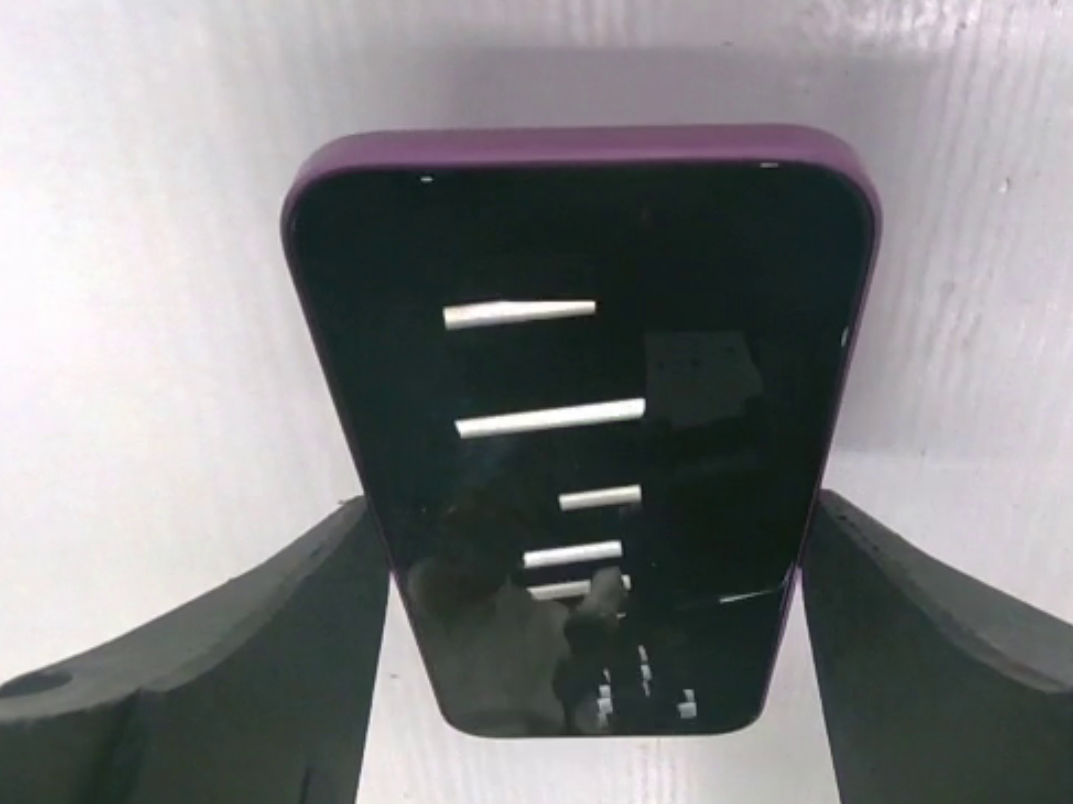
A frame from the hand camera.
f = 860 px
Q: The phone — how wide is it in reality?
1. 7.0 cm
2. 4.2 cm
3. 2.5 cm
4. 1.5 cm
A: 1
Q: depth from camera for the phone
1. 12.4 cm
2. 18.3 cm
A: 1
